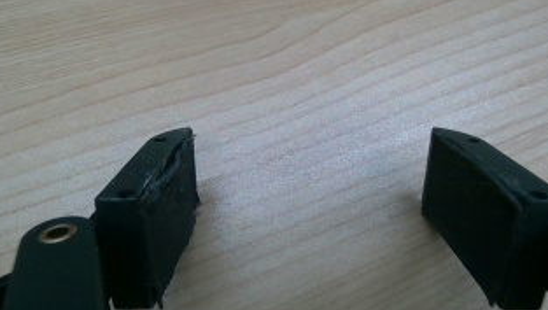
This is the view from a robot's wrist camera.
the depth at point <228, 198>? In millimeters, please. Use a full sentence. Answer: Point <228, 198> is at a depth of 109 mm.
For point <379, 307> and point <210, 147>, whose distance to the camera is larger? Use a full sentence. Answer: From the camera's viewpoint, the farther of point <379, 307> and point <210, 147> is point <210, 147>.
Depth of point <79, 240> from the viewer? In millimeters, please. Use a full sentence. Answer: Measured from the camera, point <79, 240> is 64 mm away.
Say which is nearer to the lens: point <312, 149> or point <541, 223>. Use a full sentence. Answer: Of point <312, 149> and point <541, 223>, the camera is closer to point <541, 223>.
does point <382, 176> exceed 80 mm in distance from the camera
Return a boolean. Answer: True
Work out how far point <210, 147> is from point <379, 307>. In millimeters, please. Use a full sentence. Answer: A string stretched from point <210, 147> to point <379, 307> would measure 64 mm.
What distance is there between point <228, 198> and point <541, 223>? In millimeters, please. Use a full sentence. Answer: The estimated distance from point <541, 223> to point <228, 198> is 74 mm.
